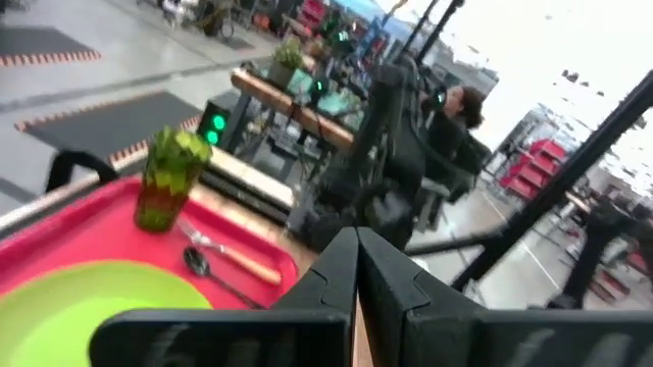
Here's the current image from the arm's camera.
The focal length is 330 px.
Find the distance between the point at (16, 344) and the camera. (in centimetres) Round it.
around 32 centimetres

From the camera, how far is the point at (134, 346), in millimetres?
around 35 millimetres

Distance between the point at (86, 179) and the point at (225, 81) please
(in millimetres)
around 3953 millimetres

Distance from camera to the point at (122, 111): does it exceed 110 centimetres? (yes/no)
yes

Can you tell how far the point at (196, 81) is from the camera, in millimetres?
around 3681 millimetres

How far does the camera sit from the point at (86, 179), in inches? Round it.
around 21 inches

